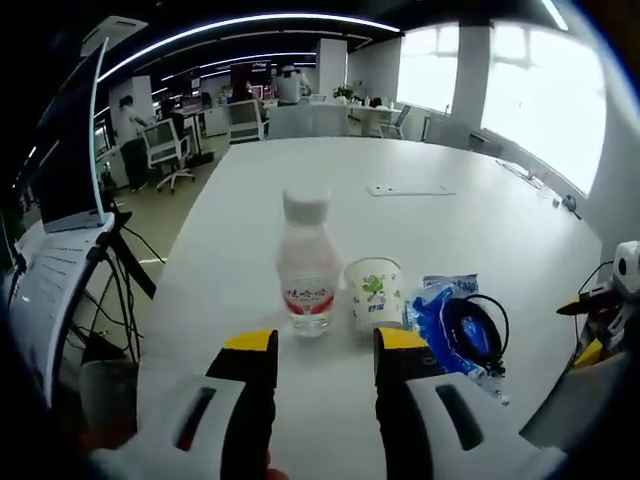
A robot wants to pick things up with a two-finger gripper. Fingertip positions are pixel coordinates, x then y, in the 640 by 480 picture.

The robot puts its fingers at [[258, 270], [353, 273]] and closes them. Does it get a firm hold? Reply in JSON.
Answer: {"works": false, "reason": "misses"}

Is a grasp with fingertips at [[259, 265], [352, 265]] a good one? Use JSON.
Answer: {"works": false, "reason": "misses"}

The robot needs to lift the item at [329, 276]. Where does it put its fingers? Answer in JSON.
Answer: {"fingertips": [[269, 238], [344, 236]]}

